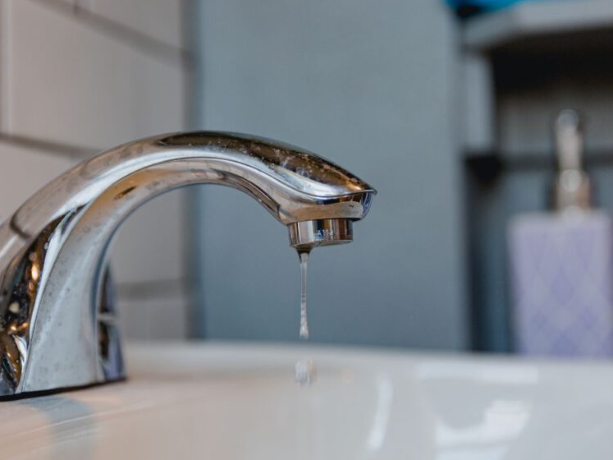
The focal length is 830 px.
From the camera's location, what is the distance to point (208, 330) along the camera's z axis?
72 cm

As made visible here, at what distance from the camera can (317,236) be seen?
0.30 metres

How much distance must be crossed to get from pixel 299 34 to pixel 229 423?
39cm

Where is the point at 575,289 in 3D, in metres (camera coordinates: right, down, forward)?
(0.21, 0.05, 0.64)

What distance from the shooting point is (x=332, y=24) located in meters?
0.68

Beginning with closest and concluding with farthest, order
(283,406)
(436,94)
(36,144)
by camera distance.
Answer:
(283,406) → (36,144) → (436,94)

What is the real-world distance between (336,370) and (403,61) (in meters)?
0.29

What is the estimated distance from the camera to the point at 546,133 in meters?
0.74

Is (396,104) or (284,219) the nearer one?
(284,219)

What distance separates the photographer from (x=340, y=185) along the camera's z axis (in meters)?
0.29

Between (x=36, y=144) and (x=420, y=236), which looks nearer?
(x=36, y=144)

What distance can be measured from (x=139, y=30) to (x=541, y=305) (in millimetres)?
380

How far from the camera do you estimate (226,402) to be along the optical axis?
406 mm

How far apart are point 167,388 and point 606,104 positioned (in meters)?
0.50

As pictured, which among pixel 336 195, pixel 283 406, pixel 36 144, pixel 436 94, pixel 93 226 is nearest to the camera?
pixel 336 195

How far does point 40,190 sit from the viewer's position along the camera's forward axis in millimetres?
347

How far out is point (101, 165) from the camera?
0.34 metres

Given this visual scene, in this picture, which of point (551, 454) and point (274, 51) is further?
point (274, 51)

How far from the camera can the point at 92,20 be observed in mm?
586

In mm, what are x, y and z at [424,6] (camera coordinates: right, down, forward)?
(93, -176, 657)

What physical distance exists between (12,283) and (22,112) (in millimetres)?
199

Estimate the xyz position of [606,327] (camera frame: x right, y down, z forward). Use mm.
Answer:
(226, 73, 628)

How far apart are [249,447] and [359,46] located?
1.24ft
